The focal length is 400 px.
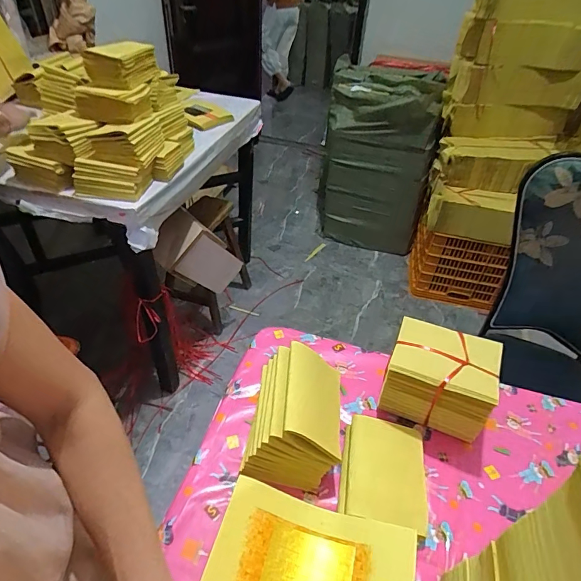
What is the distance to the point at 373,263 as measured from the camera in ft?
7.115

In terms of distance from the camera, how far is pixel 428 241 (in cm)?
183.2

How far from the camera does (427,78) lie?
195.3 centimetres

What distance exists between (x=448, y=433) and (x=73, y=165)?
1.046m

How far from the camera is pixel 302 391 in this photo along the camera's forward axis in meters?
0.597

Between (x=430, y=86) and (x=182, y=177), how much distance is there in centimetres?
127.8

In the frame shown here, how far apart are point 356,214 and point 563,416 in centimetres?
160.8

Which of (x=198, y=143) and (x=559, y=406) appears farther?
(x=198, y=143)

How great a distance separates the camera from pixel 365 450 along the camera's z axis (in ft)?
2.030

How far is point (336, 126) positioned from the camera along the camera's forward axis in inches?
83.56

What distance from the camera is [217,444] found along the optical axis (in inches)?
25.62

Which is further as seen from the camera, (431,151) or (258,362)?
(431,151)

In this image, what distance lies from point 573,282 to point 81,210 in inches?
52.86

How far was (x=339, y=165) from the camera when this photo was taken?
2.122m

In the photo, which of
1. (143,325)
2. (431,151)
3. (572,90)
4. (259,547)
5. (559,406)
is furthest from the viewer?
(431,151)

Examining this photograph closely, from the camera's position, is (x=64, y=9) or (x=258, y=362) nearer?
(x=258, y=362)

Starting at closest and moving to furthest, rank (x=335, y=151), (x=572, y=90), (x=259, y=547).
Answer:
1. (x=259, y=547)
2. (x=572, y=90)
3. (x=335, y=151)

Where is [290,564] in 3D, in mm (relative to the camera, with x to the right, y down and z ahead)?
(0, 314, 462)

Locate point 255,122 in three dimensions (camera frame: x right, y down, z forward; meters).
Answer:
(-0.150, -0.721, 1.735)

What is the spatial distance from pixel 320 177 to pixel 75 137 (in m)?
1.991

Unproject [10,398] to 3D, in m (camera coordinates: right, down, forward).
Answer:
(-0.216, 0.083, 0.310)

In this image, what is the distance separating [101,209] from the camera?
1057 millimetres

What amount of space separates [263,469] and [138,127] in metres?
0.948
